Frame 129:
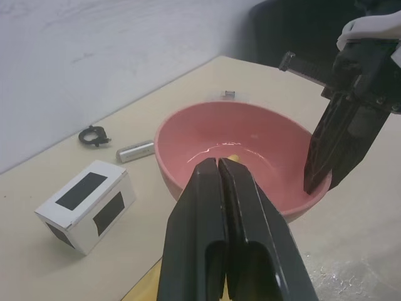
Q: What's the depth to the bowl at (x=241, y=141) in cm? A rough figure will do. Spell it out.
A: Twenty-six centimetres
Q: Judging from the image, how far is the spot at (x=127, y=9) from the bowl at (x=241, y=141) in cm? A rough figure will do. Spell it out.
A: Forty-seven centimetres
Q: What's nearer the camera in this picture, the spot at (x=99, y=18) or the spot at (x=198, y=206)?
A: The spot at (x=198, y=206)
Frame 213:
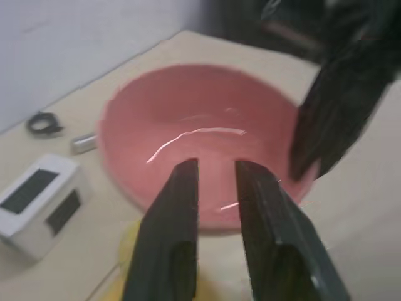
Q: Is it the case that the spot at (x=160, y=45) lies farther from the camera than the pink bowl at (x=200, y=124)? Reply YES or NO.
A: YES
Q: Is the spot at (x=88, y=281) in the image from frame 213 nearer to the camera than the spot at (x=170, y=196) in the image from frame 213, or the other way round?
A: The spot at (x=170, y=196) in the image from frame 213
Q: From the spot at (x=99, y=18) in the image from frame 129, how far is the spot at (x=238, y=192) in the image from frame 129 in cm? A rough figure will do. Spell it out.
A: Fifty-seven centimetres
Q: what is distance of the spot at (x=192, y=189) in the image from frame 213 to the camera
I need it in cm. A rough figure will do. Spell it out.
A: Seven centimetres
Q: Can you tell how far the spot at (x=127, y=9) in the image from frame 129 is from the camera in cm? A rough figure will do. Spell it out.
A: Fifty-five centimetres
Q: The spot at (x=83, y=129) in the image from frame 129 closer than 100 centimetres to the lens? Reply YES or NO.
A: YES
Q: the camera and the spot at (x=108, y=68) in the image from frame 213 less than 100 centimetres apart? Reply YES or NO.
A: YES
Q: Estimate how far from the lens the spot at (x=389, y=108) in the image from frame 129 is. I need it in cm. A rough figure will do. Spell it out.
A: Sixteen centimetres
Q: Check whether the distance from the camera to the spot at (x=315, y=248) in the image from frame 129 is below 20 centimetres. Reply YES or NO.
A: NO
